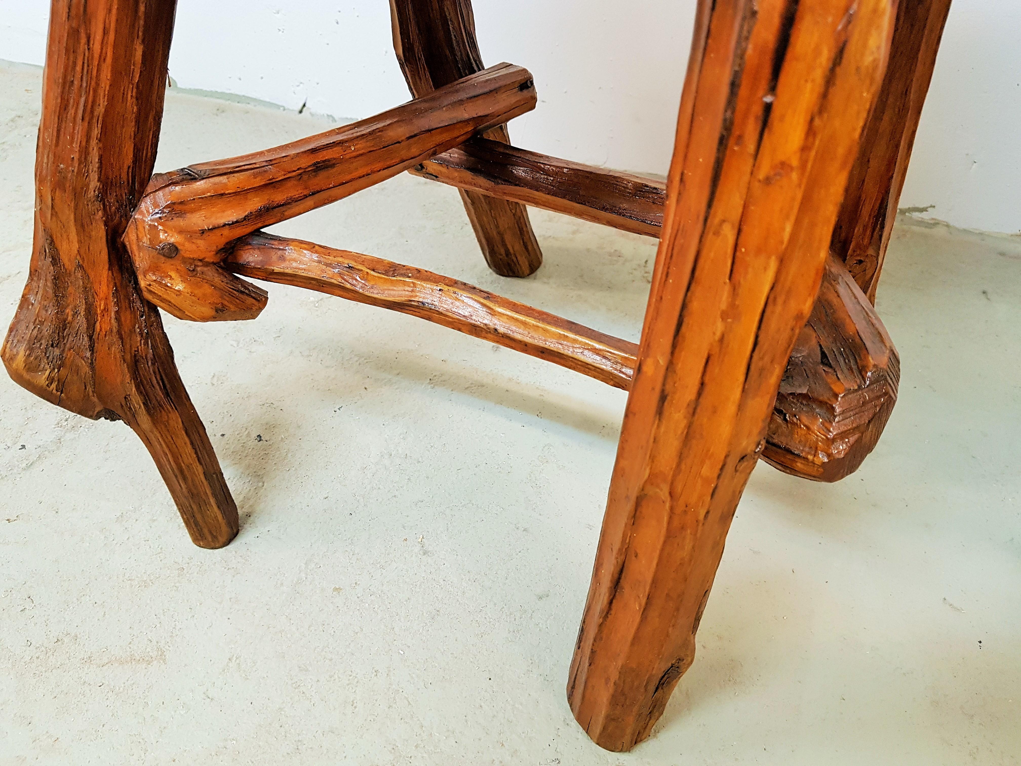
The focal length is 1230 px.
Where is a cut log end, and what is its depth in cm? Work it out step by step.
Position in the image: (833, 386)
Endpoints: (813, 478), (853, 280)
Apparent size = √((853 − 813)² + (478 − 280)²) = 202 px
Real size ≈ 11.2 cm
Depth = focal length × real size / apparent size = 1230 × 11.2 / 202 = 68.2 cm
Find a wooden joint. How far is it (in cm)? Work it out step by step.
Position in the image: (293, 189)
Endpoints: (137, 272), (529, 73)
Apparent size = √((529 − 137)² + (272 − 73)²) = 440 px
Real size ≈ 29.4 cm
Depth = focal length × real size / apparent size = 1230 × 29.4 / 440 = 82.2 cm
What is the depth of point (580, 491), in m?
0.998
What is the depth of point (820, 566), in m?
0.928
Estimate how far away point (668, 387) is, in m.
0.626
